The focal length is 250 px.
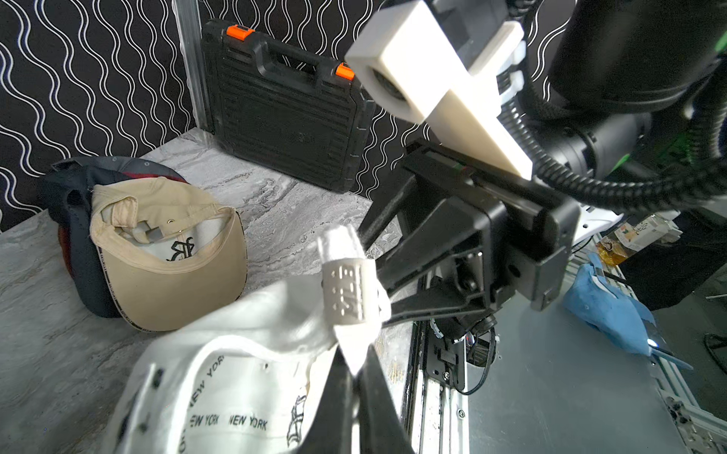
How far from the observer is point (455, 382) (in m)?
0.427

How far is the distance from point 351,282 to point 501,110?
9.6 cm

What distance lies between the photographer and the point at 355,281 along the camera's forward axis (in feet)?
0.271

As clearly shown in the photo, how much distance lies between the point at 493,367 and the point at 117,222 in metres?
0.650

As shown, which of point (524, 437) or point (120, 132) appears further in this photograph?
point (120, 132)

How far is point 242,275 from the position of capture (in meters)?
0.435

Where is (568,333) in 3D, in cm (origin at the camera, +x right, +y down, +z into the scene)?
(46.5, 24.6, 56.1)

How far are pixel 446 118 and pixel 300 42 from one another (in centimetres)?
57.3

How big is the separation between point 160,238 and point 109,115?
1.109 feet

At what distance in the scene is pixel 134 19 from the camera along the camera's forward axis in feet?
1.692

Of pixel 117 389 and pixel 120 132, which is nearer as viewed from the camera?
pixel 117 389

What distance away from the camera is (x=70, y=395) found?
311 mm

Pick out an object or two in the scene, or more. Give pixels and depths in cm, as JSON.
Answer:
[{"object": "buckle", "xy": [348, 292], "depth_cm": 8.2}]

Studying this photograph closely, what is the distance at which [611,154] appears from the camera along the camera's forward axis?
5.80 inches

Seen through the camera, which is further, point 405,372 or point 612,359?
point 612,359

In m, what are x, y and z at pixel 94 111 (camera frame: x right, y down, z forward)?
(-0.525, -0.193, 0.505)

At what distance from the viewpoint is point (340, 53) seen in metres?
0.545

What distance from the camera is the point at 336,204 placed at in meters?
0.657
